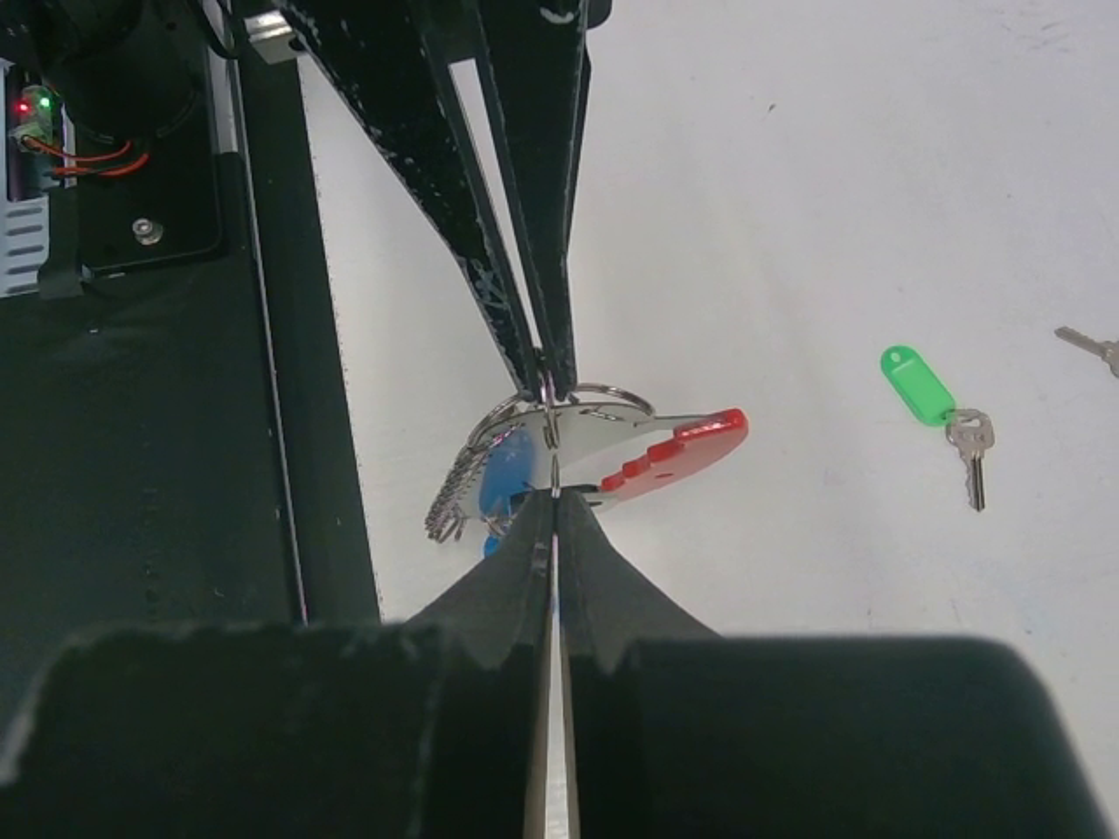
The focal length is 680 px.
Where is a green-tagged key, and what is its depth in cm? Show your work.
Location: (906, 371)
Edge pixels: (889, 350), (947, 423)
Size in the image = sqrt((947 - 889)**2 + (423 - 350)**2) = 93 px
Physical size ~ 4.7 cm
Depth = focal length * physical size / size in the image = 680 * 4.7 / 93 = 34.4 cm
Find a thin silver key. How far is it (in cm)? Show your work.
Location: (969, 432)
Edge pixels: (970, 409), (970, 499)
Size in the image = 499 - 409 = 90 px
Physical size ~ 4.7 cm
Depth = focal length * physical size / size in the image = 680 * 4.7 / 90 = 35.5 cm
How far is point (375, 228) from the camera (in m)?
0.367
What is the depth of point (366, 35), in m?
0.098
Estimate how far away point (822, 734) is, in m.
0.030
